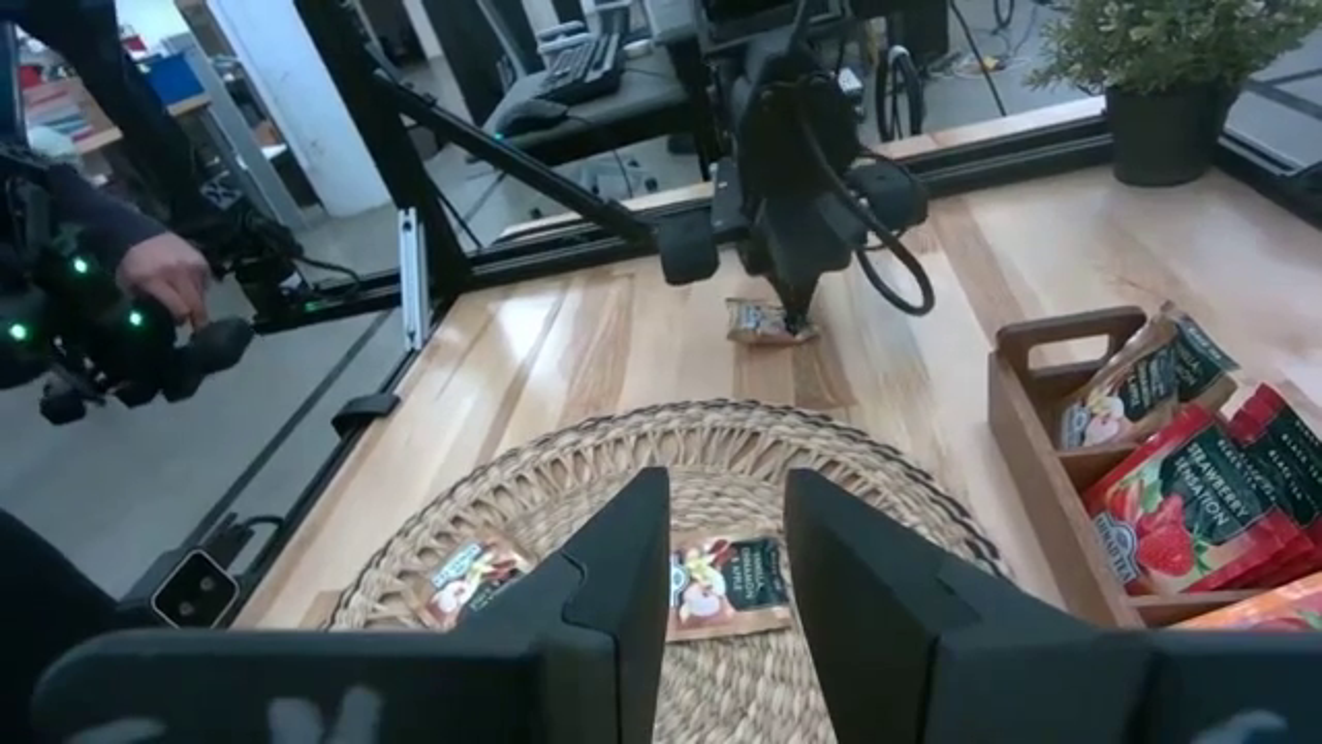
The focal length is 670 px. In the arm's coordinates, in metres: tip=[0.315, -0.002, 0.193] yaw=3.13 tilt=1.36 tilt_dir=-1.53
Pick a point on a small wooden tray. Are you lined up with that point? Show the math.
Small wooden tray: at (1054, 474)
Where the gripper would land, going straight down: below the picture
Gap right in the picture ≈ 0.131 m
Gap up in the picture ≈ 0.142 m
Picture right, in the arm's axes = (cos(yaw), sin(yaw)) = (cos(3.13), sin(3.13)) = (-1.000, 0.012)
Picture up, in the arm's axes = (-sin(yaw), cos(yaw)) = (-0.012, -1.000)
Move = gap right * picture right + gap up * picture up = 0.131 * (-1.000, 0.012) + 0.142 * (-0.012, -1.000) = (-0.133, -0.140) m
New position = tip + move = (0.315, -0.002) + (-0.133, -0.140) = (0.182, -0.142) m
Distance to move = sqrt((-0.133)^2 + (-0.140)^2) = 0.193 m
Lined up (within 0.02 m)? 0.193 >= 0.02, so no
